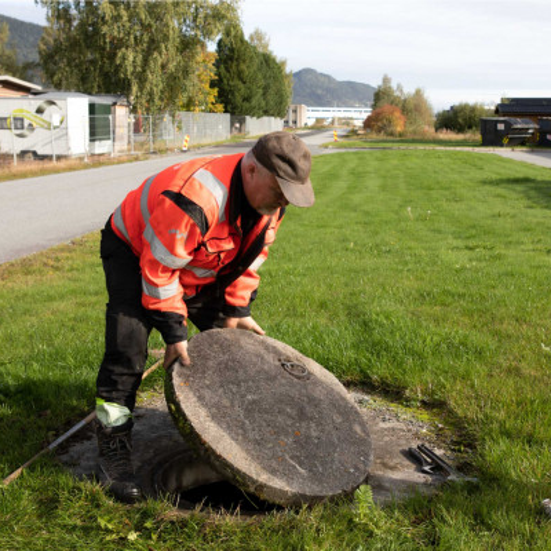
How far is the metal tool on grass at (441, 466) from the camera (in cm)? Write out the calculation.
Edge pixels: (417, 444), (475, 482)
True span: about 36.7 cm
Span in pixels = sqrt((475 - 417)^2 + (482 - 444)^2) = 69 px
Focal length: about 710 px
Distance = focal length * true span / span in pixels = 710 * 36.7 / 69 = 377.6 cm
